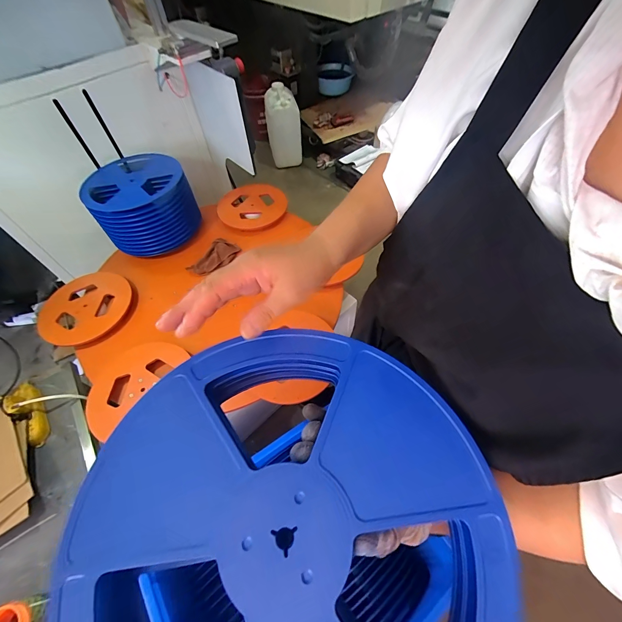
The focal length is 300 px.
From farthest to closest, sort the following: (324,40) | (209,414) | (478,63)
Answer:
(324,40), (209,414), (478,63)

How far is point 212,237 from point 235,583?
1.071 metres

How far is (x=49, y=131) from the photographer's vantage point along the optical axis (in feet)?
3.331

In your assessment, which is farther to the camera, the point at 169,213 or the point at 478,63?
the point at 169,213

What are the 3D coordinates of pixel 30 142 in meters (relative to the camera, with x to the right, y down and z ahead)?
(-0.913, -0.548, 0.987)

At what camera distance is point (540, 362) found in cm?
18.8

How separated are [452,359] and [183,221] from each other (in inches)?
42.85

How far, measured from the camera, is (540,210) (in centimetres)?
18.4

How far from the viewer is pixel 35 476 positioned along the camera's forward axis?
30.59 inches

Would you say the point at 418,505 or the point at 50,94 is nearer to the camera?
the point at 418,505

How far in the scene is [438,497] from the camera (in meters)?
0.233

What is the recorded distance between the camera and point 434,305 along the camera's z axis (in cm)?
25.5

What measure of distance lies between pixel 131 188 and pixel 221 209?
31.1cm

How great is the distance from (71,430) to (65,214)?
0.794 m

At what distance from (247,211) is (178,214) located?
0.836ft

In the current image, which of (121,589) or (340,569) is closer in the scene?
(340,569)

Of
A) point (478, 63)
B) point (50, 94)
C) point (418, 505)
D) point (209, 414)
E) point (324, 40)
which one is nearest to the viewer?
point (478, 63)

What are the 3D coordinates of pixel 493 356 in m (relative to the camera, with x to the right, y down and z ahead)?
(0.127, 0.032, 0.211)

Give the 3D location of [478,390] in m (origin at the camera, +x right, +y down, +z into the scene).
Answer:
(0.125, 0.059, 0.226)

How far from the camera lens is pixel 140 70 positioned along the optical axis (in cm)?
104.8

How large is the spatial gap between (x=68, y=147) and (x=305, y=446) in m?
1.371

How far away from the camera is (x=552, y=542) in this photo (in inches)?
9.99

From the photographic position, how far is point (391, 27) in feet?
6.005
